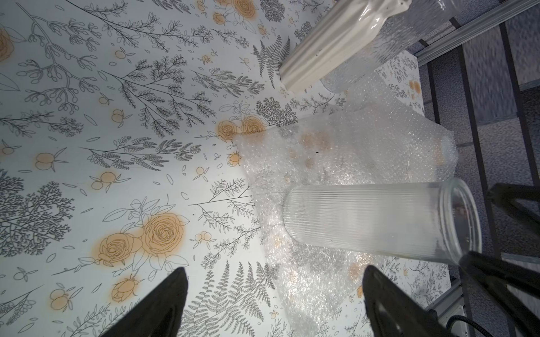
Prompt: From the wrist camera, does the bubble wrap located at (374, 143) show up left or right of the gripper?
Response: right

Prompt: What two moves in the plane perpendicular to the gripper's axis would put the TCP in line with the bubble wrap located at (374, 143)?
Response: right: 23.7 centimeters / down: 6.5 centimeters

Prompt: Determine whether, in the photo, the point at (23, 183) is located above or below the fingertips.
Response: above

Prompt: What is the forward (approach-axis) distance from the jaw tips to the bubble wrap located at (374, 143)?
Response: 35.6 centimeters

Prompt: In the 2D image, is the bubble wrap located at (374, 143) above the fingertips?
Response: yes

